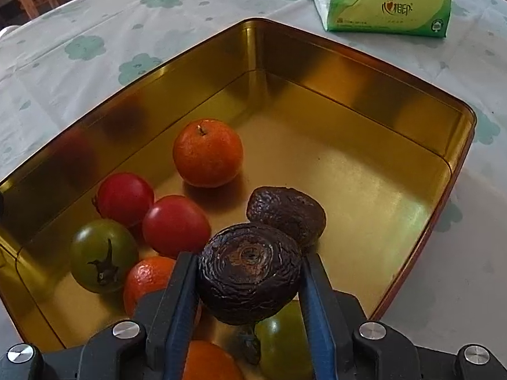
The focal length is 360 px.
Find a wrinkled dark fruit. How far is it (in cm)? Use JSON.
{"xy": [248, 278], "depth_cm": 10.6}
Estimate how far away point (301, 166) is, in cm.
21.8
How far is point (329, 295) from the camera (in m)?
0.094
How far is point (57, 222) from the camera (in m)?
0.199
